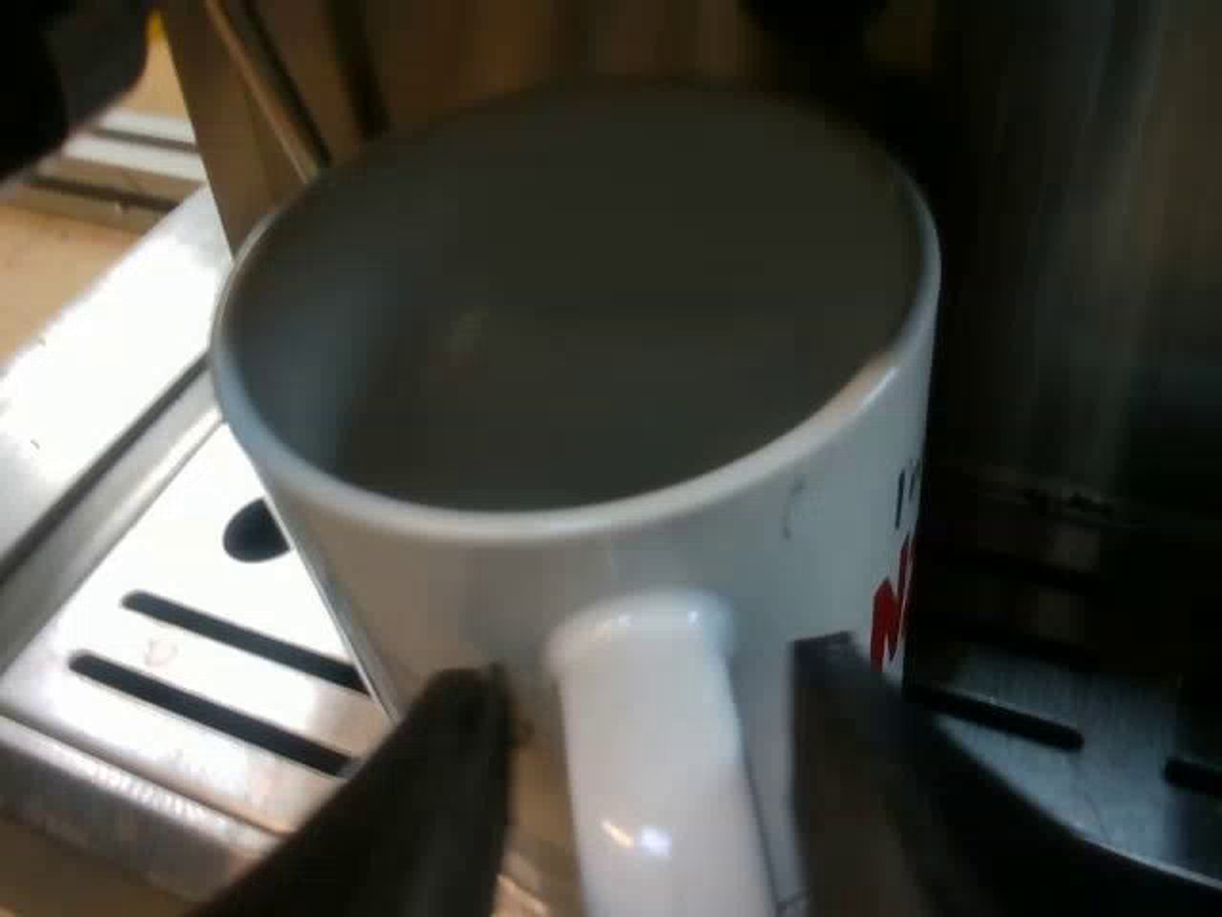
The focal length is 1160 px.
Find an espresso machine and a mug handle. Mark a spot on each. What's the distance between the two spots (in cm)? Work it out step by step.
Espresso machine: at (1054, 125), depth ≈ 17.7 cm
Mug handle: at (663, 812), depth ≈ 10.1 cm
Gap in the image plane ≈ 10.3 cm
Depth gap = 17.7 − 10.1 = 7.6 cm
Straight-line distance = √(gap in the image plane² + depth gap²) = √(10.3² + 7.6²) = 12.8 cm
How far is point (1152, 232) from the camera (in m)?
0.18
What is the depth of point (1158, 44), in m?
0.16
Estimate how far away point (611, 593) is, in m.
0.11
